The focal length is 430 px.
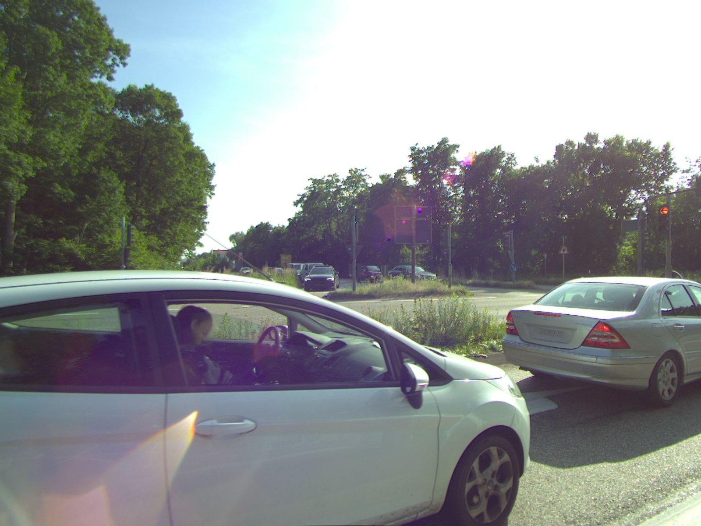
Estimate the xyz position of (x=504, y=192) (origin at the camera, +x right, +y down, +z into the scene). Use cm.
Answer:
(1599, -706, 4483)

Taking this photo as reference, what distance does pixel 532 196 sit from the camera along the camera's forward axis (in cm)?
4355

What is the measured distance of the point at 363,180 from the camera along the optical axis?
68.4 meters

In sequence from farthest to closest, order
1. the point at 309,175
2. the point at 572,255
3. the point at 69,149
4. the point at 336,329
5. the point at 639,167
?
the point at 309,175 > the point at 572,255 > the point at 639,167 > the point at 69,149 > the point at 336,329

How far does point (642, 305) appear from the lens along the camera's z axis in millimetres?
4822

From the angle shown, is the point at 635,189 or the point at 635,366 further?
the point at 635,189

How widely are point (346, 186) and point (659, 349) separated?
2653 inches

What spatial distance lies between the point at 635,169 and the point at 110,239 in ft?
157

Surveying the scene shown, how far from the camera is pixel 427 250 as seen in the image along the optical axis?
50561 mm

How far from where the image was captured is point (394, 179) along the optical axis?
54.0 metres

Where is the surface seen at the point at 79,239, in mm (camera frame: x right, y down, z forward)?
(-24101, -2000, 38580)

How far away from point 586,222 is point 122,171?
48.3 metres

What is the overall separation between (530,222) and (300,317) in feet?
153

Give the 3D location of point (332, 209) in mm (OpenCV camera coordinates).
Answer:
(-2762, -7975, 67235)

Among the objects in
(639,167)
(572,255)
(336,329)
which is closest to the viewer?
(336,329)

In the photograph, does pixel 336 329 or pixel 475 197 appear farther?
pixel 475 197

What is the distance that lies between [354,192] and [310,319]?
62.6 meters

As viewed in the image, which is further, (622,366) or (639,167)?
(639,167)

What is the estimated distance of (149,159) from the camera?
47.7 metres

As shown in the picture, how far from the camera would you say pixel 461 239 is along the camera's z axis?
5018cm

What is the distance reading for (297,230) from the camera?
71.4m

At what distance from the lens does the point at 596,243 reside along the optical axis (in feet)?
144

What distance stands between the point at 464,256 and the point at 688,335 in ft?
148
